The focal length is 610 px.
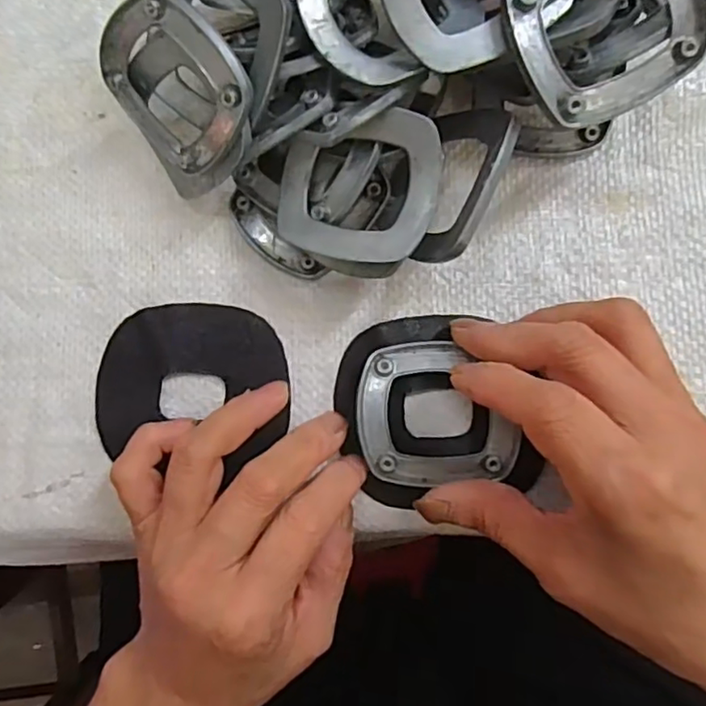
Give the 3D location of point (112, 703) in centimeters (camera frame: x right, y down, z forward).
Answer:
(-9.8, 13.8, 24.6)

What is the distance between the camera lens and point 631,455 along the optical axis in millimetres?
188

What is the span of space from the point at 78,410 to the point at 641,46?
0.255 metres

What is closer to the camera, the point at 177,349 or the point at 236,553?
the point at 236,553

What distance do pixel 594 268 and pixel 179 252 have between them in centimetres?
17.3

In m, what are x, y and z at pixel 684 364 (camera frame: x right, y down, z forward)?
(0.127, 0.002, 0.258)

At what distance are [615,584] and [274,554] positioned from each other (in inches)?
4.23

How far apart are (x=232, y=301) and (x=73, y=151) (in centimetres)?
10.3

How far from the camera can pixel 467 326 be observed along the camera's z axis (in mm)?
241

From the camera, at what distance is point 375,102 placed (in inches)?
8.39

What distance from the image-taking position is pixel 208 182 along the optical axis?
0.236 m

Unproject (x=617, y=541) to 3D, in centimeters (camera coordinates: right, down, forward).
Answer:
(7.6, 5.4, 19.8)

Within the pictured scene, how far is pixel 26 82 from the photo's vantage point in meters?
0.257

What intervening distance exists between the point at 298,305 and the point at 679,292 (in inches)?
6.00

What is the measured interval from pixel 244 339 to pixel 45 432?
0.316ft

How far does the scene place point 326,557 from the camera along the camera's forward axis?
241 millimetres

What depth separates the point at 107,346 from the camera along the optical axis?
257 mm

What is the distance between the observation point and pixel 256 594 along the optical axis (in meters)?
0.208

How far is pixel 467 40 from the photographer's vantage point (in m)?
0.204
